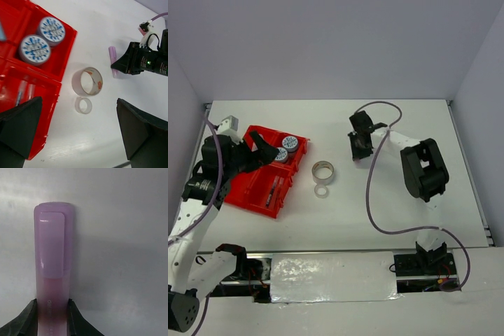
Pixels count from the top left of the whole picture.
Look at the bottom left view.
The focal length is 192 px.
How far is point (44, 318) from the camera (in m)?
0.10
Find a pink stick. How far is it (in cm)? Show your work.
Pixel: (53, 267)
Edge pixels: (36, 279), (69, 279)
Size in pixels = 69 − 36 = 33 px
Physical size ≈ 2.3 cm
Distance = focal length × physical size ÷ size in pixels = 192 × 2.3 ÷ 33 = 13.4 cm
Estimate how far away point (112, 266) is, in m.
0.14
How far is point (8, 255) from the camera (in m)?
0.14
